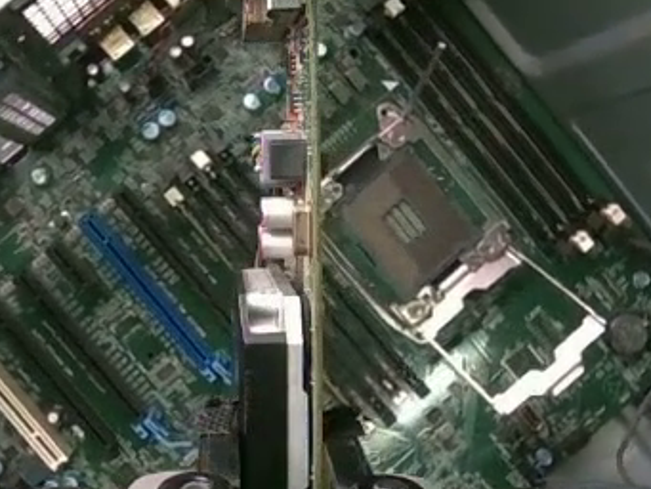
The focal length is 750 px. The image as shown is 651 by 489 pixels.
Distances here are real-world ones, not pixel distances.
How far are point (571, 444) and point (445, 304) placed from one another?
98mm

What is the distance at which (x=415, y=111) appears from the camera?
14.64 inches

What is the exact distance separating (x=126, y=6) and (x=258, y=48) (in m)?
0.066

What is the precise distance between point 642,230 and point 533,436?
116 millimetres

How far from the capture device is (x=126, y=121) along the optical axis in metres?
0.351

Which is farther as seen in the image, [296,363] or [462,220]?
[462,220]

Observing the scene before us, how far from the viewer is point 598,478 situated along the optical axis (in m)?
0.400

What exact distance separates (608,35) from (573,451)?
0.205 meters

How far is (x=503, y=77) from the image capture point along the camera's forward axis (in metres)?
0.378

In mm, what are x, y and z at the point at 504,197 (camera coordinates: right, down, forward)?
(87, -23, 380)

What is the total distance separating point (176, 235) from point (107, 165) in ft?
0.155

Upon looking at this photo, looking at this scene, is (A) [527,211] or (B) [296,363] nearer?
(B) [296,363]

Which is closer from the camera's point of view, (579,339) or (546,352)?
(579,339)

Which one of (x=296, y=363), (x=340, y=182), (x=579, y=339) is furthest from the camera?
(x=340, y=182)

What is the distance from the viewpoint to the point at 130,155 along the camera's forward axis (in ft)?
1.153

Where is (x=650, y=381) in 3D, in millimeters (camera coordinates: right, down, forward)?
(161, 68, 398)

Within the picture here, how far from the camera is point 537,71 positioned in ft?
1.219

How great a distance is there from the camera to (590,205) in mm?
382

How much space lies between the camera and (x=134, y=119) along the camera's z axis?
35.1 cm

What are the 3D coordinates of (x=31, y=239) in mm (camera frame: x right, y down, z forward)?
(-140, -2, 346)

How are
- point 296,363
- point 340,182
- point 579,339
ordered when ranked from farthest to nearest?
point 340,182 → point 579,339 → point 296,363

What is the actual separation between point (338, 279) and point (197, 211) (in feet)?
0.249

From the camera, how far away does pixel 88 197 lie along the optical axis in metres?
0.349
